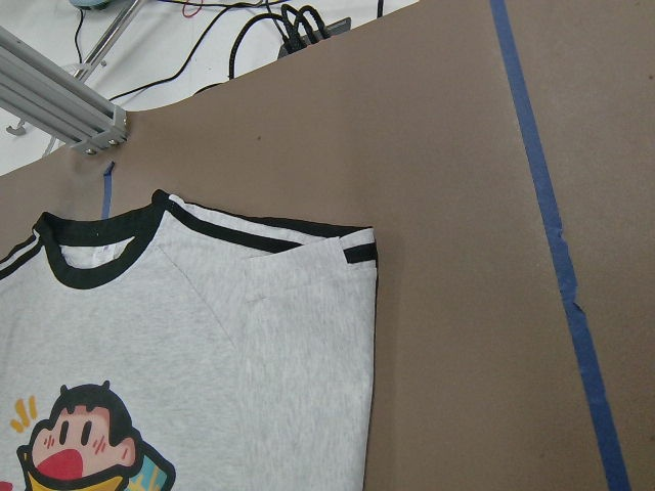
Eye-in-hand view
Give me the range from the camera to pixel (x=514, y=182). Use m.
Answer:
Roughly 0.315 metres.
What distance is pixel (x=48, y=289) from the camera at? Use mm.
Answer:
About 480 millimetres.
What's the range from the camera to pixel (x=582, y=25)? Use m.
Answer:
0.329 metres or so.
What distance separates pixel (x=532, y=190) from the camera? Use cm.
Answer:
Its depth is about 30.8 centimetres.
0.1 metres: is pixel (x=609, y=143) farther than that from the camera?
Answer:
Yes.
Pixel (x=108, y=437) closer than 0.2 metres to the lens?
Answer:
No.
